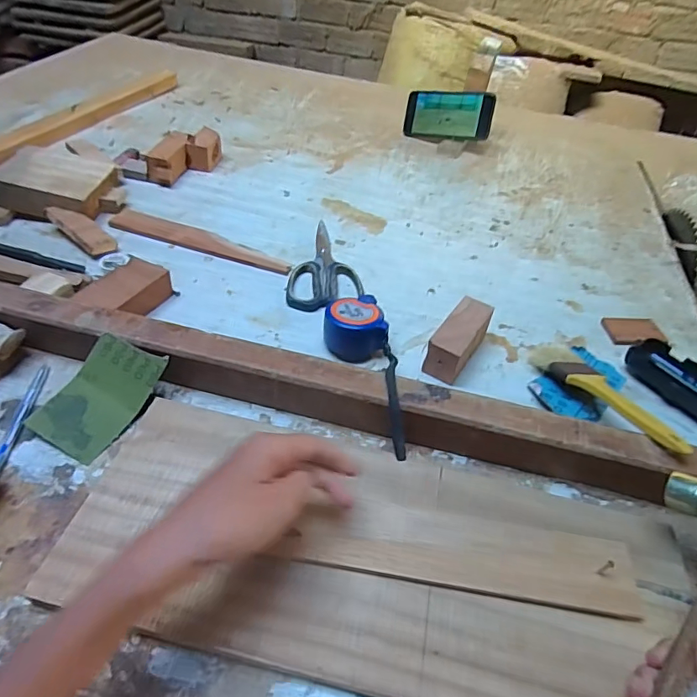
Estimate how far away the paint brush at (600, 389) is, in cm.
44.2
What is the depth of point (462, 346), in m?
0.477
